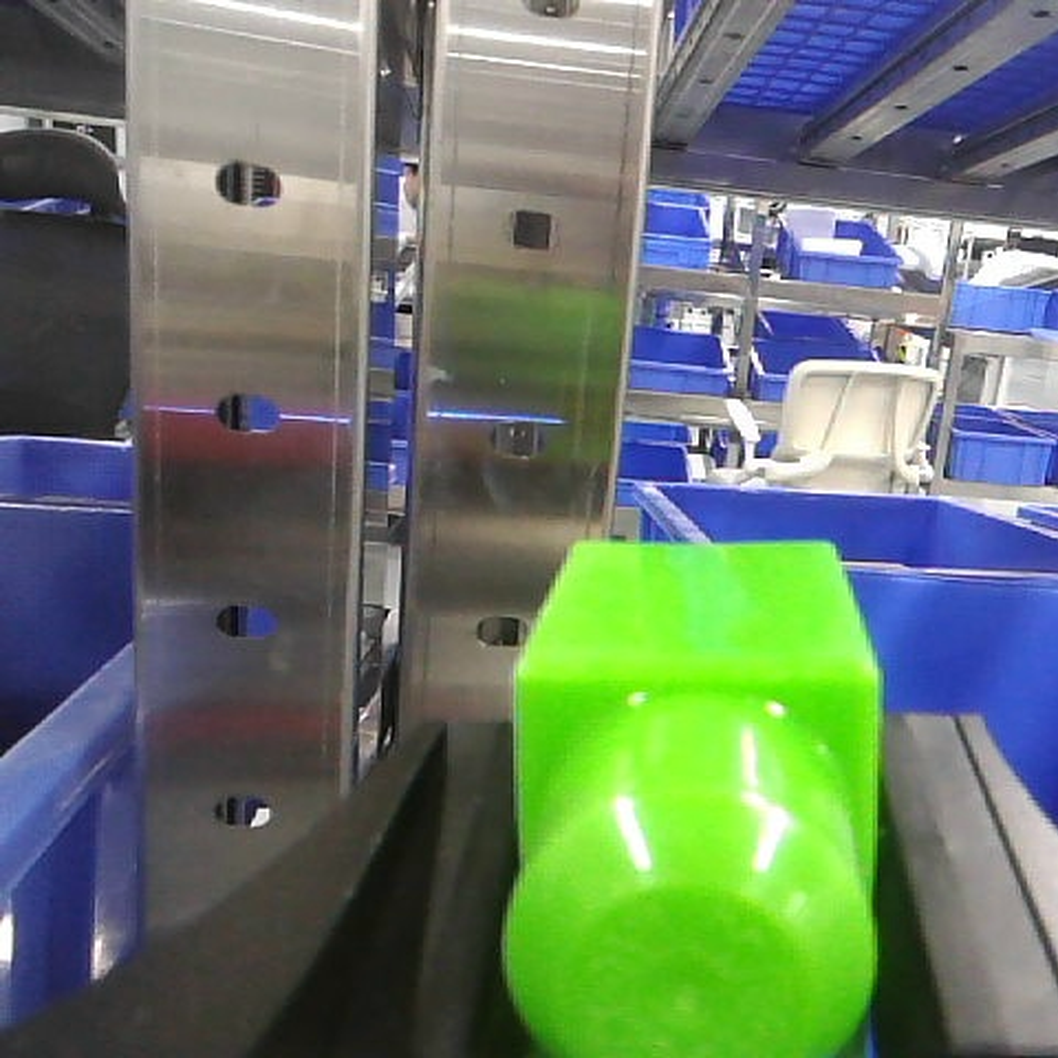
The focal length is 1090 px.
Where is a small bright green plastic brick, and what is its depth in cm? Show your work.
Location: (697, 715)
Edges: (520, 799), (875, 803)
Size in the image = sqrt((875 - 520)**2 + (803 - 799)**2) = 355 px
Physical size ~ 3.0 cm
Depth = focal length * physical size / size in the image = 1090 * 3.0 / 355 = 9.2 cm
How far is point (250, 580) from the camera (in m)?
0.244
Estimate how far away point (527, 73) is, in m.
0.240
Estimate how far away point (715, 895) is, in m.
0.081
